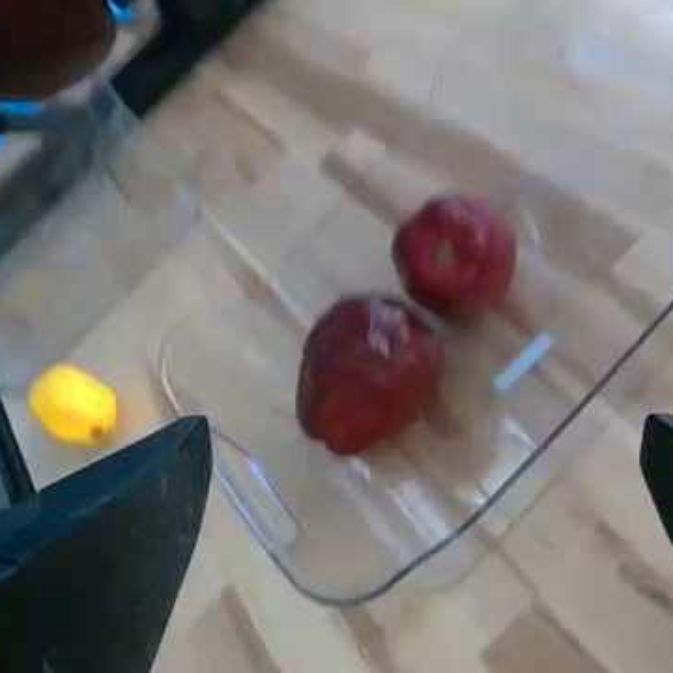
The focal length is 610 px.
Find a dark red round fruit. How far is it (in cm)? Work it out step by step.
Pixel: (372, 346)
Edge pixels: (358, 450), (380, 295)
Size in pixels = sqrt((380 - 358)^2 + (450 - 295)^2) = 157 px
True size ≈ 7.9 cm
Distance = focal length * true size / size in pixels = 610 * 7.9 / 157 = 30.7 cm
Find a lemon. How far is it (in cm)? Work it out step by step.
Pixel: (73, 400)
Edge pixels: (42, 373), (103, 434)
Size in pixels = sqrt((103 - 42)^2 + (434 - 373)^2) = 86 px
True size ≈ 6.0 cm
Distance = focal length * true size / size in pixels = 610 * 6.0 / 86 = 42.6 cm
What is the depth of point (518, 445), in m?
0.322
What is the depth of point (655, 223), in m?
0.342
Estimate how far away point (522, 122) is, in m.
0.407
